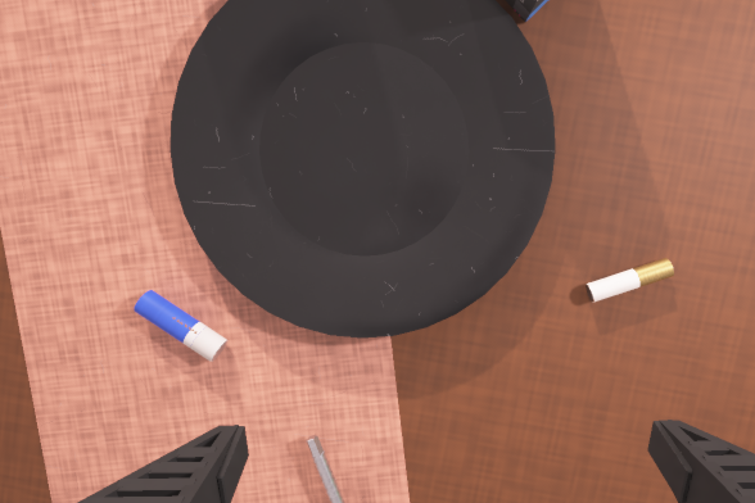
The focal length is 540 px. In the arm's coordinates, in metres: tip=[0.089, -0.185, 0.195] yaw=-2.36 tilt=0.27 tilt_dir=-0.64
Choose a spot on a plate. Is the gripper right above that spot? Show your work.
Plate: at (362, 143)
Going straight down, the gripper lands at: (437, 311)
Error right in the picture ≈ -0.039 m
Error up in the picture ≈ 0.088 m
Picture right, in the arm's axes = (cos(yaw), sin(yaw)) = (cos(-2.36), sin(-2.36)) = (-0.710, -0.704)
Picture up, in the arm's axes = (-sin(yaw), cos(yaw)) = (0.704, -0.710)
Move = error right × picture right + error up × picture up = -0.039 × (-0.710, -0.704) + 0.088 × (0.704, -0.710) = (0.090, -0.035) m
New position = tip + move = (0.089, -0.185) + (0.090, -0.035) = (0.179, -0.220) m
Length of the move = √(0.090² + (-0.035)²) = 0.097 m
Lined up (within 0.02 m)? 0.097 ≥ 0.02, so no
